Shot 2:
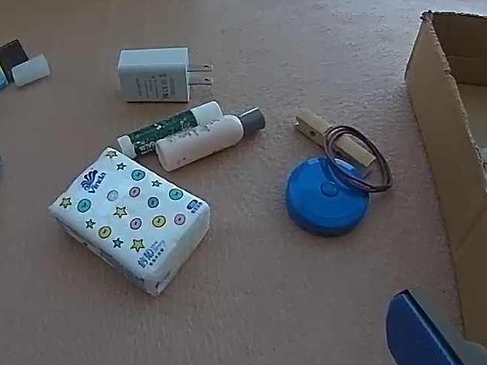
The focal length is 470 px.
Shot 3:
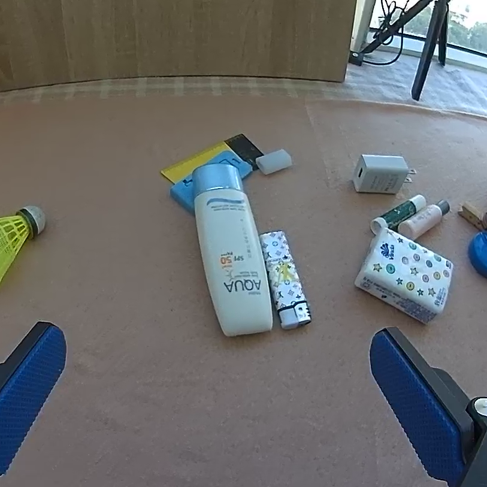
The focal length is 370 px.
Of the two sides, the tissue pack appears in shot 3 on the right.
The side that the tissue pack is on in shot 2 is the left.
